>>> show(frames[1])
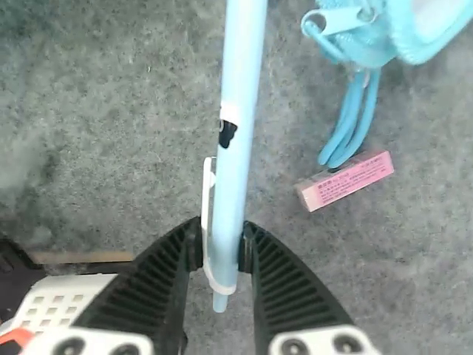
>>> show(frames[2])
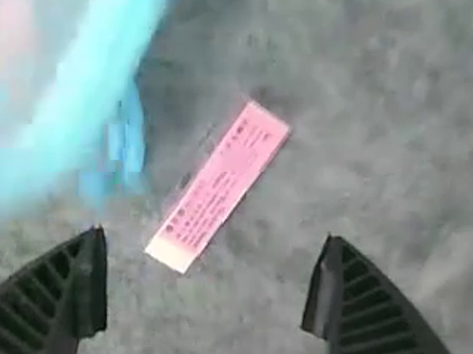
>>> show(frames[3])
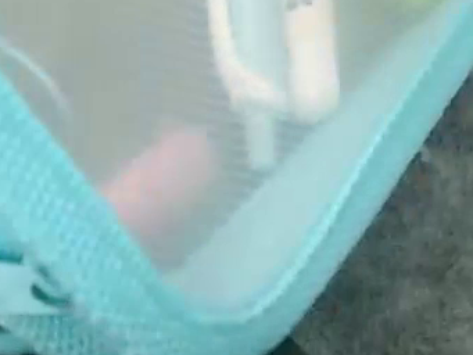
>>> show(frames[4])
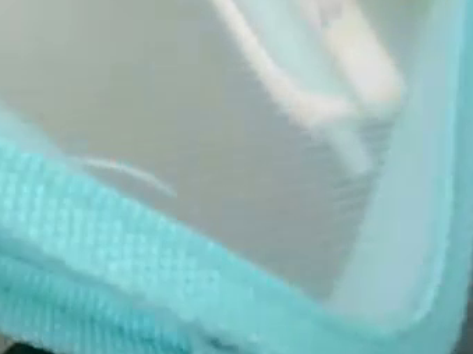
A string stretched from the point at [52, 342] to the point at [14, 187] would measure 0.026 meters.
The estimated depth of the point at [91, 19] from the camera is 0.169 meters.
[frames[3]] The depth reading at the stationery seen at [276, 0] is 0.176 meters.
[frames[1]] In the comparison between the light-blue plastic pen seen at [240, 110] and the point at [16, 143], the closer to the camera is the light-blue plastic pen seen at [240, 110].
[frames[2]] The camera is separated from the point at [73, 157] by 0.216 meters.
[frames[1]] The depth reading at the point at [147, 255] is 0.103 meters.
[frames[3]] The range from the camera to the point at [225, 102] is 0.166 meters.
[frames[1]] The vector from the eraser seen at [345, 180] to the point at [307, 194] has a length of 0.025 meters.
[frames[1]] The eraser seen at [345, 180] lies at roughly 0.204 meters from the camera.
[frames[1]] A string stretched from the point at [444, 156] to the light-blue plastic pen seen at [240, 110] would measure 0.187 meters.
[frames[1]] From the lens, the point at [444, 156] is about 0.227 meters away.
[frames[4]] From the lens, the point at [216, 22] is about 0.177 meters away.
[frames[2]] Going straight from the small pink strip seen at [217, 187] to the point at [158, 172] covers 0.023 meters.
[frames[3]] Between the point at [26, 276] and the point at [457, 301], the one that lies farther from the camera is the point at [457, 301].
